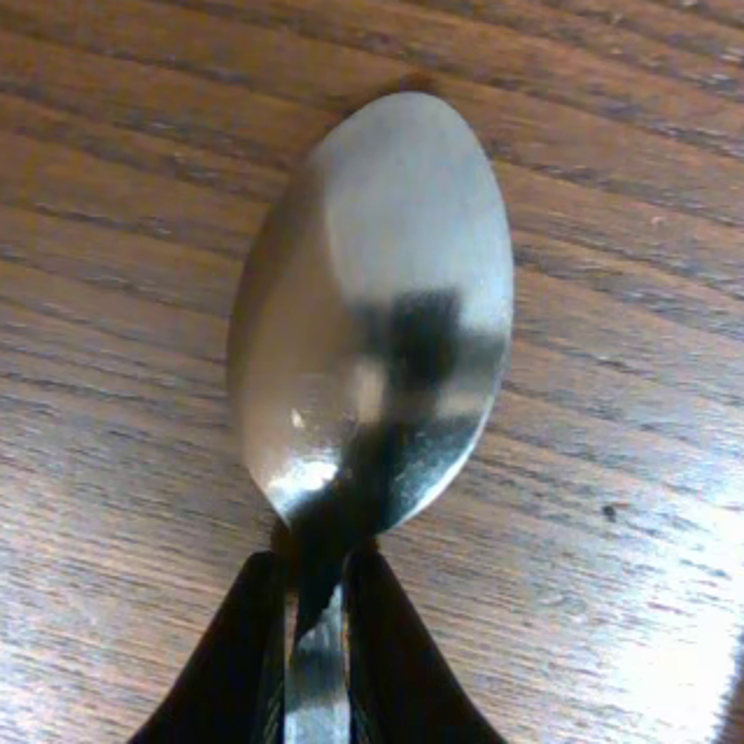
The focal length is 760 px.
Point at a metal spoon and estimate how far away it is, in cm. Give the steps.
Location: (367, 344)
Edge pixels: (229, 386), (471, 447)
Apparent span = sqrt((471 - 229)^2 + (447 - 386)^2) = 250 px
Physical span ≈ 2.8 cm
Depth = focal length * physical span / apparent span = 760 * 2.8 / 250 = 8.5 cm
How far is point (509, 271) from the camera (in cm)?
7.6
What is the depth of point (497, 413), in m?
0.084
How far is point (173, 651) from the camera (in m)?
0.106
